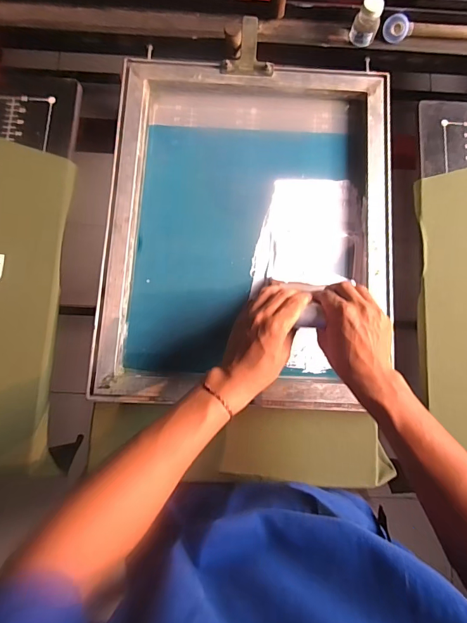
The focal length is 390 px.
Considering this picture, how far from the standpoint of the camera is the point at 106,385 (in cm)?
54.9

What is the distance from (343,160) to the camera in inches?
22.66

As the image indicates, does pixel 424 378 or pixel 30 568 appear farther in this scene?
pixel 424 378

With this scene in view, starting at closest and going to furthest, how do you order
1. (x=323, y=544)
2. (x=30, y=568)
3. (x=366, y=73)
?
(x=30, y=568)
(x=323, y=544)
(x=366, y=73)

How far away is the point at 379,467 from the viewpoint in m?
0.561

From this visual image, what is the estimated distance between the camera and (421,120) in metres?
0.584

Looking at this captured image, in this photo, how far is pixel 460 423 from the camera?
0.550 meters

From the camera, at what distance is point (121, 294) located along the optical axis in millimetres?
559

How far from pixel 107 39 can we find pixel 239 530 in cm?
71.0

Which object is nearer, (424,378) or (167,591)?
(167,591)

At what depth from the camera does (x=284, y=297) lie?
46.5cm

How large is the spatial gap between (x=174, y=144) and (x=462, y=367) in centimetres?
54.8

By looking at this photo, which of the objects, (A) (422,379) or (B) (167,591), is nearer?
(B) (167,591)

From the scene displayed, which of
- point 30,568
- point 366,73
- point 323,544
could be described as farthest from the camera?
point 366,73

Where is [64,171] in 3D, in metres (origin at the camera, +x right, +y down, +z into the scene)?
(-0.262, -0.222, 0.599)

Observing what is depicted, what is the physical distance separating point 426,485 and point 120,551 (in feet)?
0.953

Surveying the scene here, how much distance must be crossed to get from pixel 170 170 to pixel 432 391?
51.3 cm

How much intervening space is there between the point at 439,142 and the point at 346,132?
0.495 ft

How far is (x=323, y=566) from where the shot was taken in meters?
0.358

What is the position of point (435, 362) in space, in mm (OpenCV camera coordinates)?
(298, 72, 558)

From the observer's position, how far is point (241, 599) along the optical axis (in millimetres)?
337

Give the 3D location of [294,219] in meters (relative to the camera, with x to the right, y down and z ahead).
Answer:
(0.096, -0.144, 0.577)

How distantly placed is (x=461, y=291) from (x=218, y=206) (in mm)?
387
